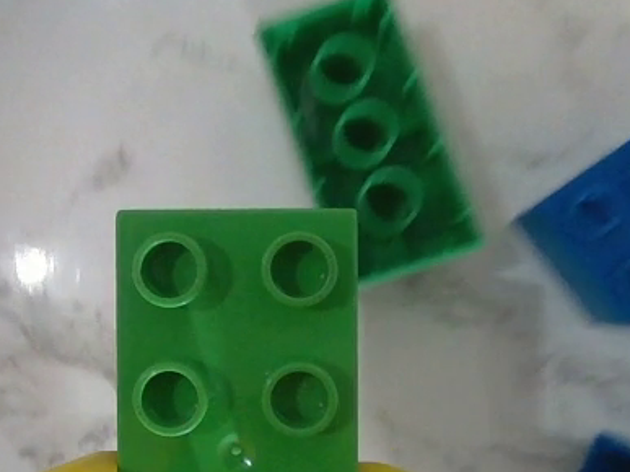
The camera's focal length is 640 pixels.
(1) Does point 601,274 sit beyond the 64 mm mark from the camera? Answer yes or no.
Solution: Yes.
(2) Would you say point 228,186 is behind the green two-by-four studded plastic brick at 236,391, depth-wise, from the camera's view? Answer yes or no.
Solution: Yes.
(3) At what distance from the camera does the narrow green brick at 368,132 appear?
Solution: 146 mm.
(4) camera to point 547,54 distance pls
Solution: 168 mm.
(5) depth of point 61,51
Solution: 173 mm.
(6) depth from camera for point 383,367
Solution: 160 mm.
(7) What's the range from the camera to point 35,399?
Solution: 161 mm.
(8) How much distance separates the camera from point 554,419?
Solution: 157 mm.
